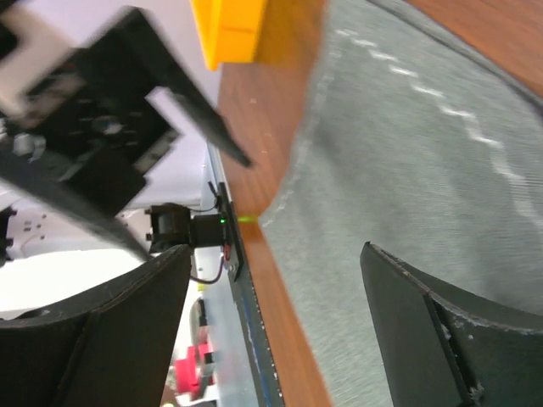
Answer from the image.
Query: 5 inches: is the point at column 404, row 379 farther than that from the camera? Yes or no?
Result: No
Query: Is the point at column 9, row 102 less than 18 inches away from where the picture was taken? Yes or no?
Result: Yes
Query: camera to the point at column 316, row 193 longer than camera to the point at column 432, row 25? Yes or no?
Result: Yes
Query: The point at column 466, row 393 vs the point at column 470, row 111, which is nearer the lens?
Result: The point at column 466, row 393, I think.
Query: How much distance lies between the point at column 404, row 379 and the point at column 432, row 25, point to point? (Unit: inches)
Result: 6.8 inches
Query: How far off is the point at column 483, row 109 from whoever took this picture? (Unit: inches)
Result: 5.9 inches, roughly.
